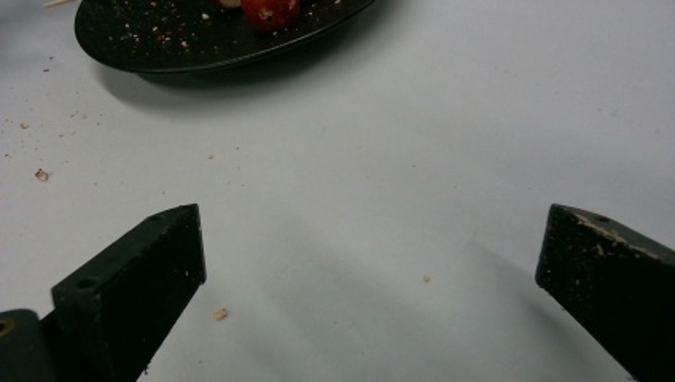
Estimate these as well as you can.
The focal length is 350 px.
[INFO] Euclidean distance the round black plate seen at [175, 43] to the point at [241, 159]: 9.3 cm.
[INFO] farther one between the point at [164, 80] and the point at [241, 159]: The point at [164, 80].
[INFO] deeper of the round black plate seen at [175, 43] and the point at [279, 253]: The round black plate seen at [175, 43].
